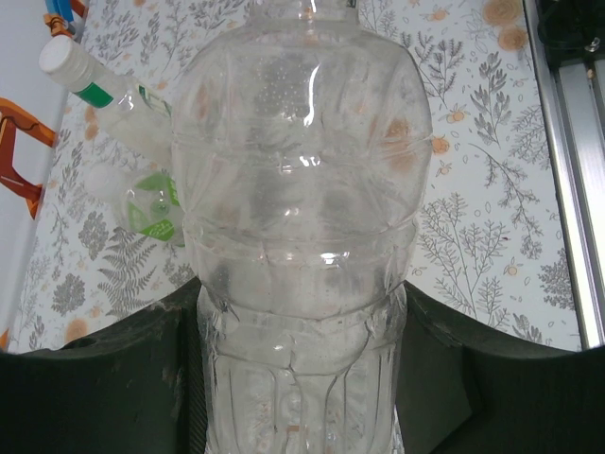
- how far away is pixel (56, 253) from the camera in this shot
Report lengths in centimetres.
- Depth: 55.2 centimetres.
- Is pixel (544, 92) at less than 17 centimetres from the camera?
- no
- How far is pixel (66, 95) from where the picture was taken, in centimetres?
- It's about 67.5 centimetres away.
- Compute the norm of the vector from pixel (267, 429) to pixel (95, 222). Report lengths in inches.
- 20.9 inches
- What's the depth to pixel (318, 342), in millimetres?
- Close to 94 millimetres.
